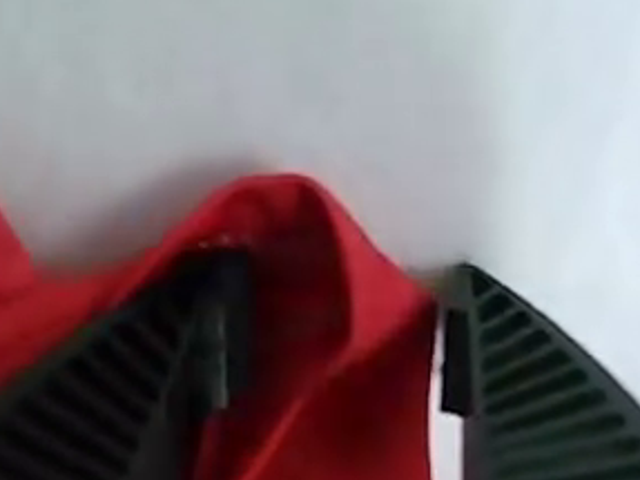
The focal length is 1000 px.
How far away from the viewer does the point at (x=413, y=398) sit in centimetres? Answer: 12.4
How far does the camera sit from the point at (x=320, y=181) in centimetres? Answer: 11.4
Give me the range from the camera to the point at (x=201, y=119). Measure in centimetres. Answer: 11.1
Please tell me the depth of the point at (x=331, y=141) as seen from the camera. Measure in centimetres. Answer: 11.2
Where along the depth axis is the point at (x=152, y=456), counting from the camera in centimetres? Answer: 10.2
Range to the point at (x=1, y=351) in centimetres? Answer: 11.9
